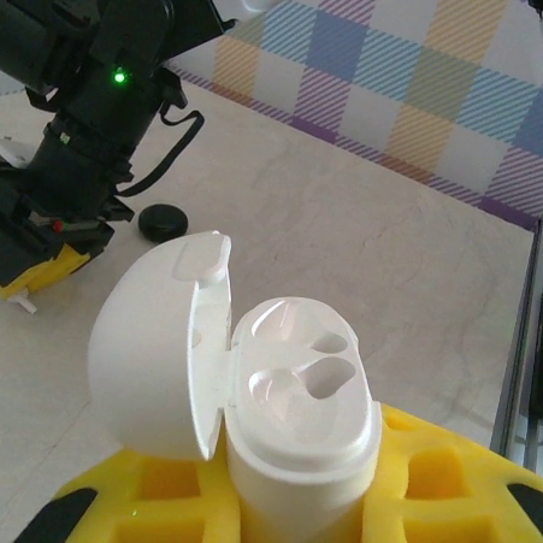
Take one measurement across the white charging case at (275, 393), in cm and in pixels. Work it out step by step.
Actual size: about 4.2 cm
Opposite edges: (105, 305), (379, 447)
Size in the image = sqrt((379 - 105)^2 + (447 - 305)^2) = 309 px
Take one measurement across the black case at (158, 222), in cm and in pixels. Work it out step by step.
Actual size: about 4.8 cm
Opposite edges: (140, 229), (186, 214)
Size in the image = sqrt((186 - 140)^2 + (229 - 214)^2) = 48 px
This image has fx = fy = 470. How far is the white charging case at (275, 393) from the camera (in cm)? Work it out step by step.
Depth = focal length * actual size / size in the image = 470 * 4.2 / 309 = 6.4 cm
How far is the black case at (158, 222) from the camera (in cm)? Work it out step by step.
Depth = focal length * actual size / size in the image = 470 * 4.8 / 48 = 47.0 cm
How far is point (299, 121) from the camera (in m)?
0.841
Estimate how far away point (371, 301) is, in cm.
46.9
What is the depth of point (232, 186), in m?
0.583
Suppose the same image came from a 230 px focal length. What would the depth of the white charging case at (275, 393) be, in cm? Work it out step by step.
Depth = focal length * actual size / size in the image = 230 * 4.2 / 309 = 3.1 cm
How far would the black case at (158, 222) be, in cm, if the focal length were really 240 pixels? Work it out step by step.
Depth = focal length * actual size / size in the image = 240 * 4.8 / 48 = 24.0 cm
